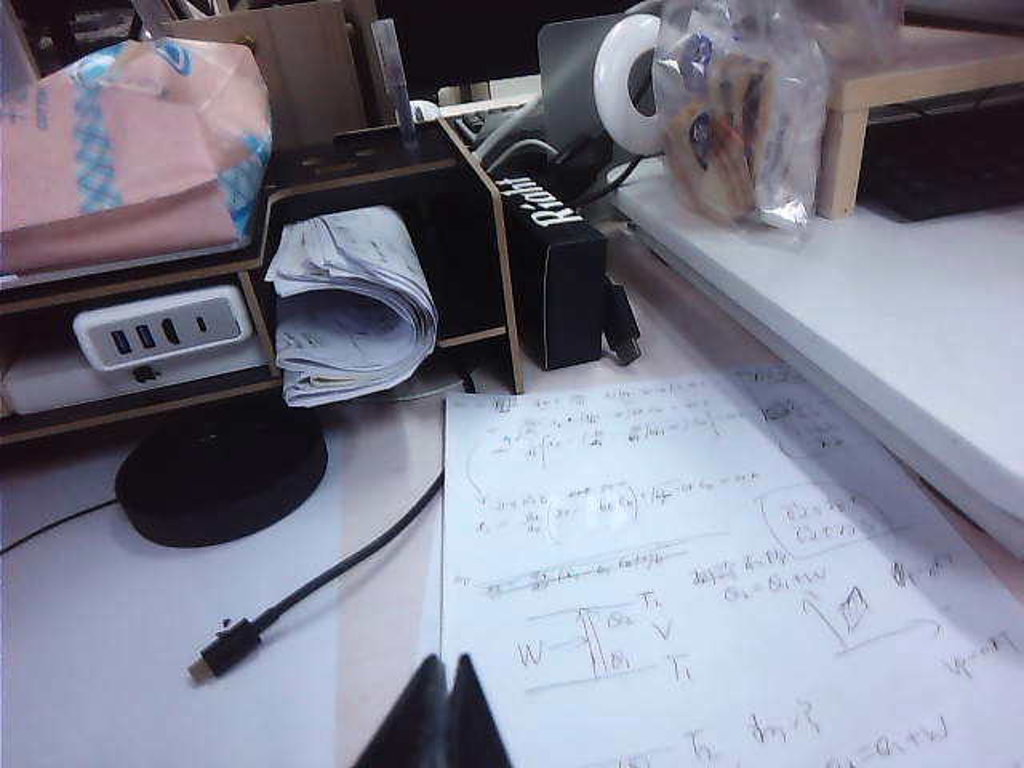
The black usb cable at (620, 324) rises 0.040m from the table.
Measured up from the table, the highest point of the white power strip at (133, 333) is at 0.092m.
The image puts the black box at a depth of 0.404m.
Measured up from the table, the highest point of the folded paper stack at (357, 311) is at 0.110m.
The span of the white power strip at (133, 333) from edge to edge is 0.030m.
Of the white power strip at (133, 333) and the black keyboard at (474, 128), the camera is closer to the white power strip.
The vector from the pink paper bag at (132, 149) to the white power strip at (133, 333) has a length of 0.086m.
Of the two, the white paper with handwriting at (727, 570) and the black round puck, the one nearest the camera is the white paper with handwriting.
